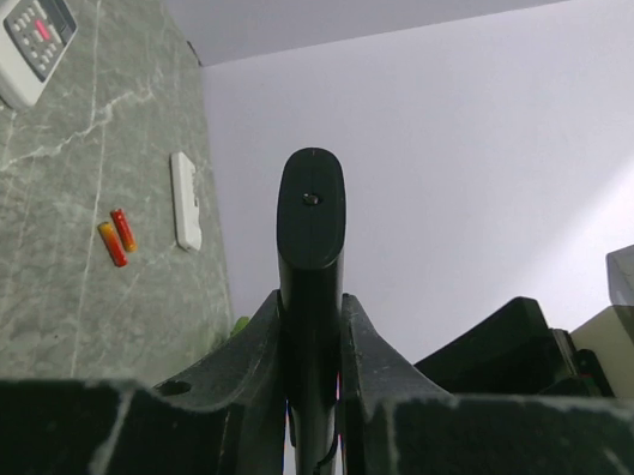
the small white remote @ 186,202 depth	62.5 cm.
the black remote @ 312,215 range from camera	9.6 cm.
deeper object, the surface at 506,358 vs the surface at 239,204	The surface at 239,204.
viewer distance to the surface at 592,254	82.1 cm.
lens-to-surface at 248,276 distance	86.1 cm.
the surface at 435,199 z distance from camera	85.8 cm.
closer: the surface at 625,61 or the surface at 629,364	The surface at 629,364.
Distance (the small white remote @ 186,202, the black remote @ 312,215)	55.8 cm.
